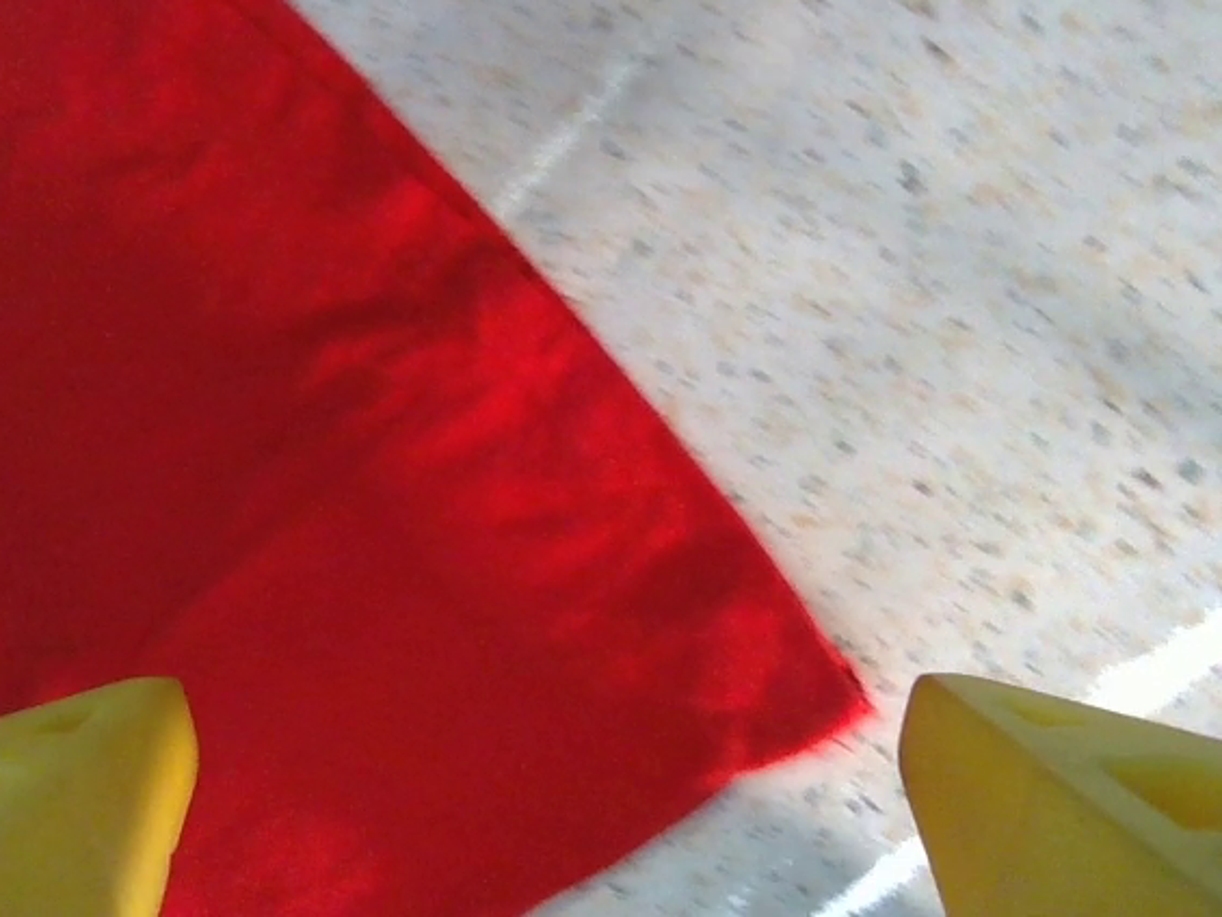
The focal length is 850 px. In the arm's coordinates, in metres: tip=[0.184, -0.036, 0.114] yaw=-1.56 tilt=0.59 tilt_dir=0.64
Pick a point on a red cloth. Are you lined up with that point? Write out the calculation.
Red cloth: pixel (215, 407)
Going straight down, the gripper lands at: (711, 563)
Offset right in the picture ~ -0.137 m
Offset up in the picture ~ 0.035 m
Picture right, in the arm's axes = (cos(yaw), sin(yaw)) = (cos(-1.56), sin(-1.56)) = (0.011, -1.000)
Picture up, in the arm's axes = (-sin(yaw), cos(yaw)) = (1.000, 0.011)
Move = offset right * picture right + offset up * picture up = -0.137 * (0.011, -1.000) + 0.035 * (1.000, 0.011) = (0.033, 0.137) m
Goal = tip + move = (0.184, -0.036) + (0.033, 0.137) = (0.217, 0.101) m
Distance to move = sqrt(0.033**2 + 0.137**2) = 0.141 m
Lined up (within 0.02 m)? 0.141 >= 0.02, so no
